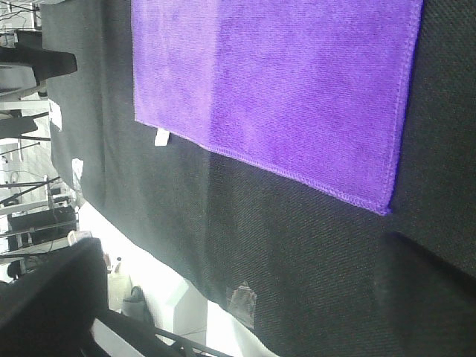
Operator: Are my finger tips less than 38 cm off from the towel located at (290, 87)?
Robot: yes
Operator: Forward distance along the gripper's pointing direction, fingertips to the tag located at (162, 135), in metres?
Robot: 0.29
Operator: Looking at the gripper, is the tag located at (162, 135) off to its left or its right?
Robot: left
